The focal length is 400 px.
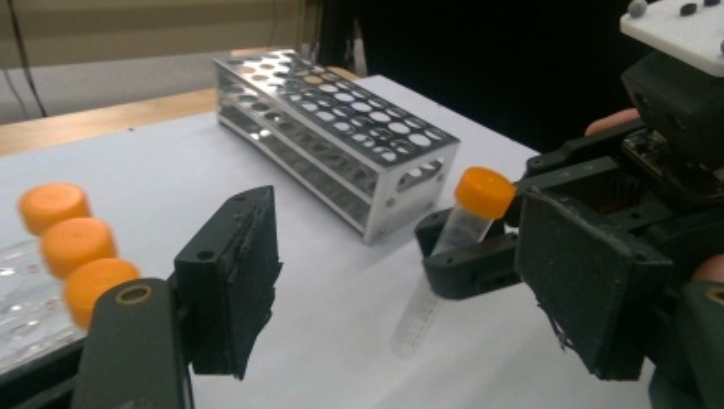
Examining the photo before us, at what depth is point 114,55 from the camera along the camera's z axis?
4.634 feet

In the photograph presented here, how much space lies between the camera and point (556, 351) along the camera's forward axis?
279mm

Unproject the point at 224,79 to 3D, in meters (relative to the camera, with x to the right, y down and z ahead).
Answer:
(-0.143, -0.129, 0.412)

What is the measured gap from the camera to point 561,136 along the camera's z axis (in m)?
1.087

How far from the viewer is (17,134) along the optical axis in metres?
0.404

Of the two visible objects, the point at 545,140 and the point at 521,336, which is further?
the point at 545,140

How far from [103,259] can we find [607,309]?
13.7 cm

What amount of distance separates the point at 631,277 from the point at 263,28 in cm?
185.2

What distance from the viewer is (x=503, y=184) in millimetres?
153

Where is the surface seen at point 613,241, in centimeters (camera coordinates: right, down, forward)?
(4.6, 0.7, 7.3)

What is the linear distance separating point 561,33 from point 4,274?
1.158 metres

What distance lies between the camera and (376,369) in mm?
245

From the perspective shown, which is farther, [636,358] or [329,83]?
[329,83]

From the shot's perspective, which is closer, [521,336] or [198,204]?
[521,336]

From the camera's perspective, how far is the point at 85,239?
13.1cm

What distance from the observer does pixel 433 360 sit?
257 mm

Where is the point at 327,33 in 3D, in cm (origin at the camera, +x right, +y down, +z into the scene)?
(-13.4, -65.4, 153.0)

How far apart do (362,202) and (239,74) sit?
18.5 cm

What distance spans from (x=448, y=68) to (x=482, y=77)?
0.137 meters

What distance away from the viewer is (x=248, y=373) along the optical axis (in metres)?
0.229

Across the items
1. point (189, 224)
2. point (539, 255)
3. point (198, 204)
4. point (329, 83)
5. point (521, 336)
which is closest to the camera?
point (539, 255)

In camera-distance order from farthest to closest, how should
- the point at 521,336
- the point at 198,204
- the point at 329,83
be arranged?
the point at 329,83, the point at 198,204, the point at 521,336

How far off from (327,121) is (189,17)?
146.1cm
